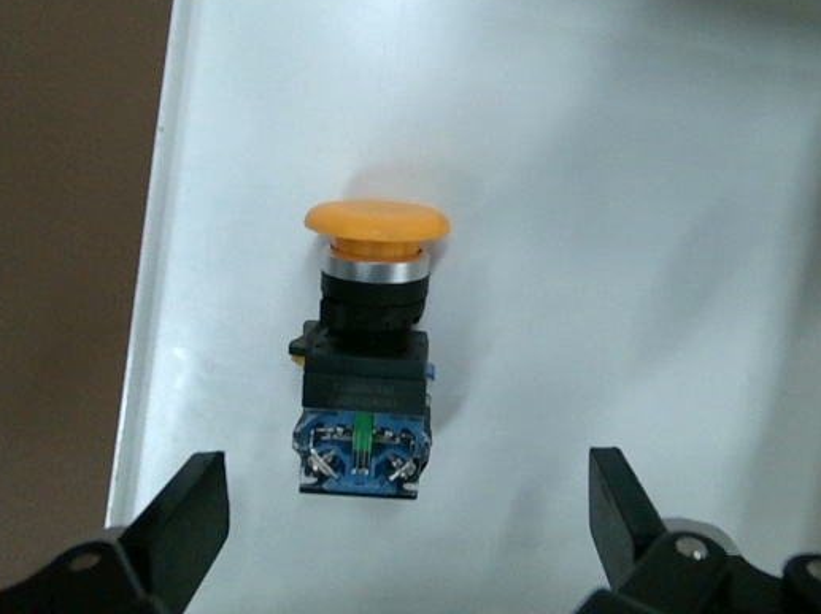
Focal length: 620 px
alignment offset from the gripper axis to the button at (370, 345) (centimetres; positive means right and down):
(-1.3, -2.3)
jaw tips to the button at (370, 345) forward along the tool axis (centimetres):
2.7
